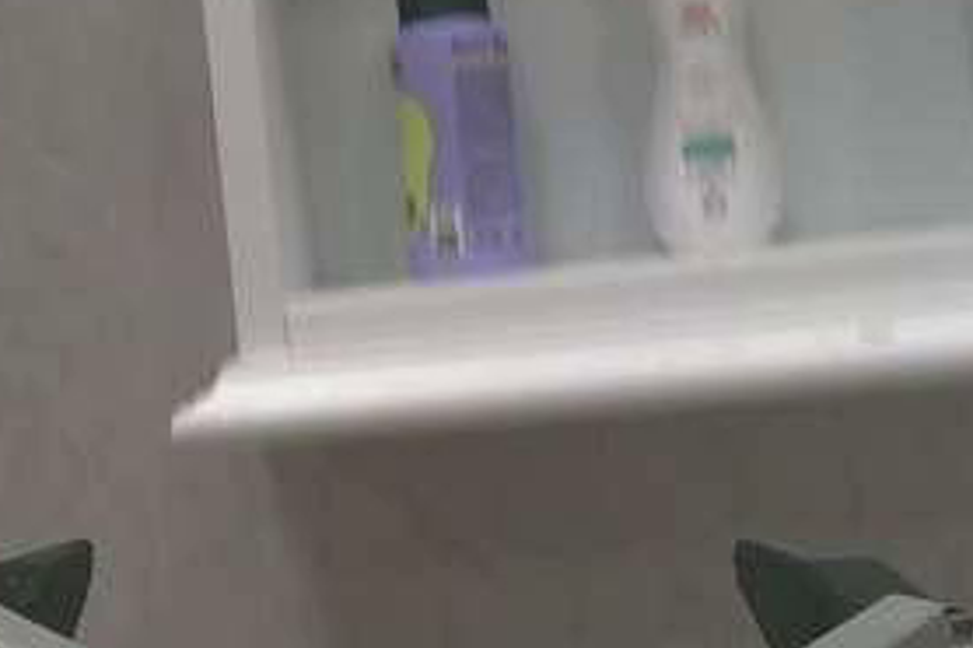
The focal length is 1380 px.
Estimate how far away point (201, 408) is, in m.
0.45
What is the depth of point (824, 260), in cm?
45.2
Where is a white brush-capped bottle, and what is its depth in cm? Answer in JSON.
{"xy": [708, 169], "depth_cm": 50.2}
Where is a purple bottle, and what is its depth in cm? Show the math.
Position in the image: (453, 57)
Edges: (402, 118), (510, 107)
Size in pixels = √((510 - 402)² + (118 - 107)²) = 109 px
Physical size ≈ 4.0 cm
Depth = focal length × physical size / size in pixels = 1380 × 4.0 / 109 = 50.6 cm
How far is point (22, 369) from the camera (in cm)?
59.3
